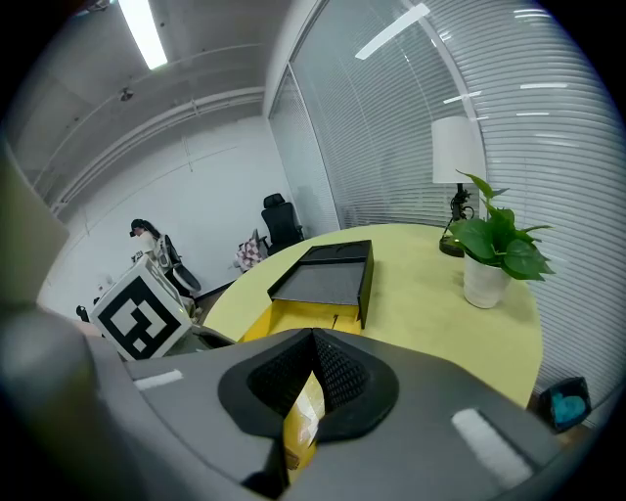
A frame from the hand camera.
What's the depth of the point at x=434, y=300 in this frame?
about 0.24 m
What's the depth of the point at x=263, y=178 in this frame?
about 2.10 m
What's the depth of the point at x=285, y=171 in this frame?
about 2.04 m
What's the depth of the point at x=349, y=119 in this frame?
about 0.74 m
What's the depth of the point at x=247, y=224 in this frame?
about 2.21 m
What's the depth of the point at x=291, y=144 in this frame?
about 1.51 m
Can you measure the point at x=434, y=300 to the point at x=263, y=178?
about 2.46 m
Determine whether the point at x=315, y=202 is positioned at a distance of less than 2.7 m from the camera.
yep
